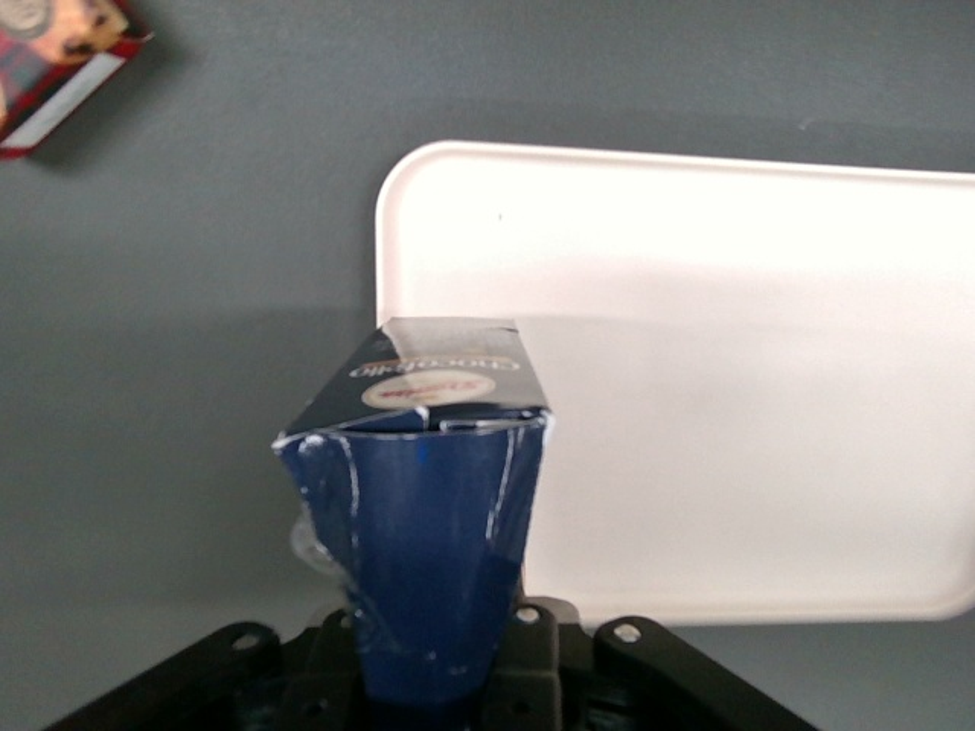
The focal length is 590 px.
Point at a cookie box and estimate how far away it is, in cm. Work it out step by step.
Pixel: (433, 518)
Endpoints: (323, 551), (538, 469)
Apparent size = sqrt((538 - 323)^2 + (551 - 469)^2) = 230 px
True size: about 3.3 cm
Distance = focal length * true size / apparent size = 590 * 3.3 / 230 = 8.5 cm
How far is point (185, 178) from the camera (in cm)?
24.7
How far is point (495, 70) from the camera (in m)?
0.246
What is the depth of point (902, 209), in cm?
27.2
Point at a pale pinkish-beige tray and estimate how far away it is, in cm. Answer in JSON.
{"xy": [730, 383], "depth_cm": 29.3}
